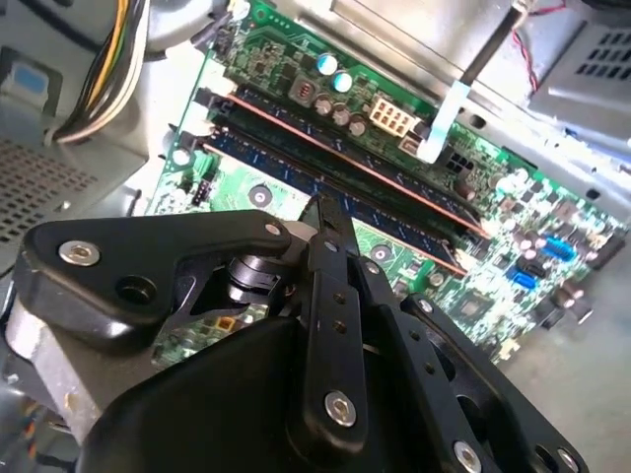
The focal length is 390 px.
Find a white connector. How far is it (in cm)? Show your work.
Pixel: (393, 120)
Edges: (371, 107), (409, 129)
Size in the image = √((409 - 371)² + (129 - 107)²) = 44 px
Physical size ≈ 2.0 cm
Distance from the camera = focal length × physical size / size in the image = 390 × 2.0 / 44 = 17.7 cm
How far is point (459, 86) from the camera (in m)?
0.168
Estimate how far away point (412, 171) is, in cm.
20.0
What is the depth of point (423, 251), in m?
0.184
